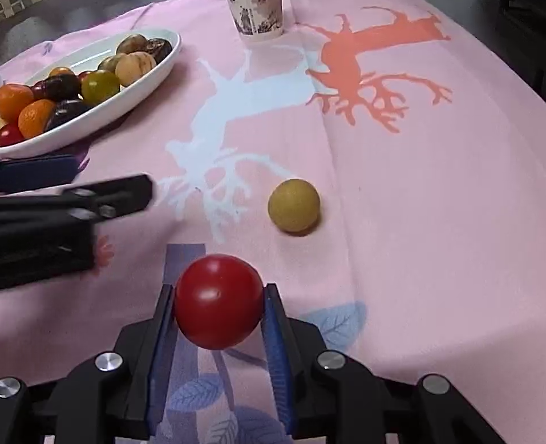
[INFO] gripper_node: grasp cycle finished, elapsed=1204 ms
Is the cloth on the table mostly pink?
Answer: Yes, the cloth is mostly pink.
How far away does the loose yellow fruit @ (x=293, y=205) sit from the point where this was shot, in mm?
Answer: Maybe 175mm.
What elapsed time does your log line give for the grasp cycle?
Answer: 1204 ms
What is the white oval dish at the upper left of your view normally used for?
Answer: Holding or serving food
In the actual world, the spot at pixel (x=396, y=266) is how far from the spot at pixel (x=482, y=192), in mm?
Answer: Straight line: 71mm.
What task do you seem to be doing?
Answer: I seem to be picking up small round fruits from a table.
